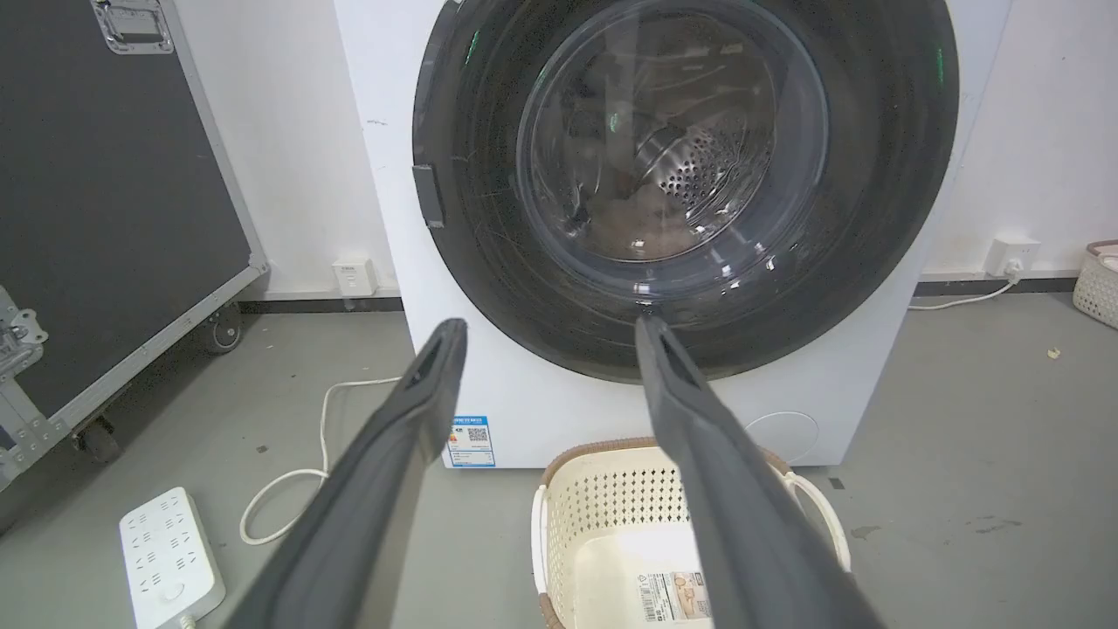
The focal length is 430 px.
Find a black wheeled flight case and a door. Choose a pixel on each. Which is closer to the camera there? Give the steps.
Black wheeled flight case: pixel (106, 201), depth: about 71.0 cm
Door: pixel (489, 263), depth: about 46.4 cm
Comparison: 46.4 < 71.0
Closer: door
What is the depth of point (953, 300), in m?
1.051
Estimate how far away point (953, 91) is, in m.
0.342
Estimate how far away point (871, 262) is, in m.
0.422
